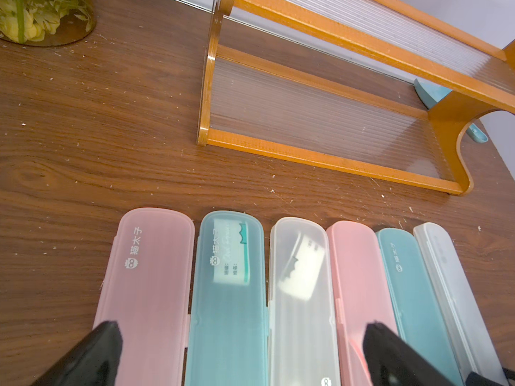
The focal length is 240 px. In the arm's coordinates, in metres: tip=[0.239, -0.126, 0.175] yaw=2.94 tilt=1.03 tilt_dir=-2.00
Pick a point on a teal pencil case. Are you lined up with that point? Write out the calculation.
Teal pencil case: pixel (226, 358)
Where the gripper would land if it went straight down: (193, 333)
Error right in the picture ≈ 0.031 m
Error up in the picture ≈ -0.018 m
Picture right, in the arm's axes = (cos(yaw), sin(yaw)) = (cos(2.94), sin(2.94)) = (-0.980, 0.200)
Picture up, in the arm's axes = (-sin(yaw), cos(yaw)) = (-0.200, -0.980)
Move = error right * picture right + error up * picture up = 0.031 * (-0.980, 0.200) + (-0.018) * (-0.200, -0.980) = (-0.027, 0.024) m
Target = tip + move = (0.239, -0.126) + (-0.027, 0.024) = (0.212, -0.102) m
Length of the move = sqrt((-0.027)^2 + 0.024^2) = 0.036 m
Lined up (within 0.02 m)? 0.036 >= 0.02, so no
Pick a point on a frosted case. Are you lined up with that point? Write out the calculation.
Frosted case: pixel (302, 342)
Where the gripper would land if it went straight down: (193, 333)
Error right in the picture ≈ 0.110 m
Error up in the picture ≈ -0.008 m
Picture right, in the arm's axes = (cos(yaw), sin(yaw)) = (cos(2.94), sin(2.94)) = (-0.980, 0.200)
Picture up, in the arm's axes = (-sin(yaw), cos(yaw)) = (-0.200, -0.980)
Move = error right * picture right + error up * picture up = 0.110 * (-0.980, 0.200) + (-0.008) * (-0.200, -0.980) = (-0.106, 0.030) m
Target = tip + move = (0.239, -0.126) + (-0.106, 0.030) = (0.133, -0.096) m
Length of the move = sqrt((-0.106)^2 + 0.030^2) = 0.110 m
Lined up (within 0.02 m)? 0.110 >= 0.02, so no
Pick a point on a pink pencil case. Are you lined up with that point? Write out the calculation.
Pink pencil case: pixel (147, 281)
Where the gripper would land if it went straight down: (193, 333)
Error right in the picture ≈ -0.047 m
Error up in the picture ≈ 0.039 m
Picture right, in the arm's axes = (cos(yaw), sin(yaw)) = (cos(2.94), sin(2.94)) = (-0.980, 0.200)
Picture up, in the arm's axes = (-sin(yaw), cos(yaw)) = (-0.200, -0.980)
Move = error right * picture right + error up * picture up = -0.047 * (-0.980, 0.200) + 0.039 * (-0.200, -0.980) = (0.038, -0.048) m
Target = tip + move = (0.239, -0.126) + (0.038, -0.048) = (0.277, -0.174) m
Length of the move = sqrt(0.038^2 + (-0.048)^2) = 0.061 m
Lined up (within 0.02 m)? 0.061 >= 0.02, so no
